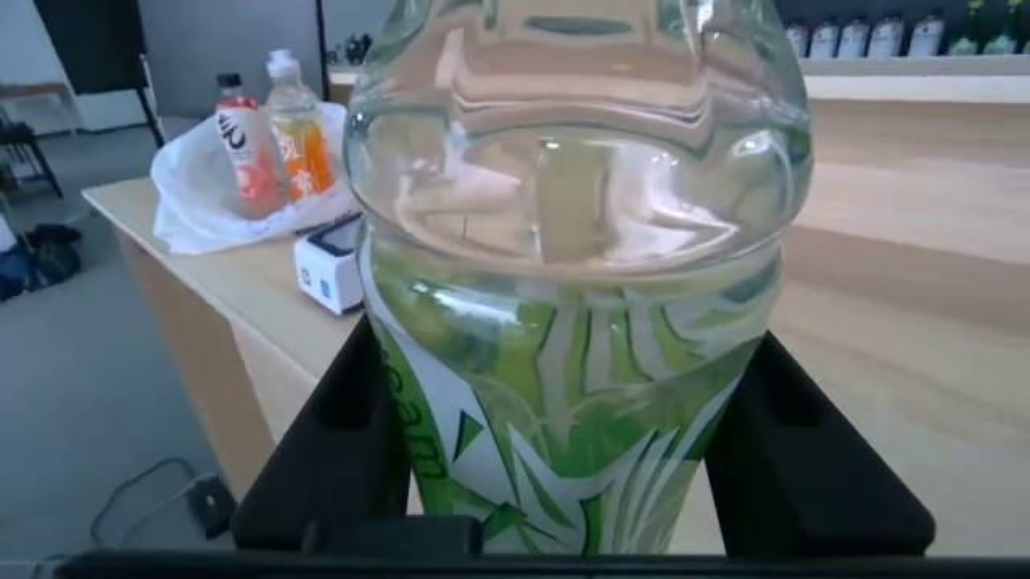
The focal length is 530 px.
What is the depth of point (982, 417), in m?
0.307
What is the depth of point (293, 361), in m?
0.445
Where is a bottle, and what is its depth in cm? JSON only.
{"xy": [295, 113], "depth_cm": 71.2}
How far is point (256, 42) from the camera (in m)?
1.110
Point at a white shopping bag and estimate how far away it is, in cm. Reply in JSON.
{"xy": [198, 222], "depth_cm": 75.1}
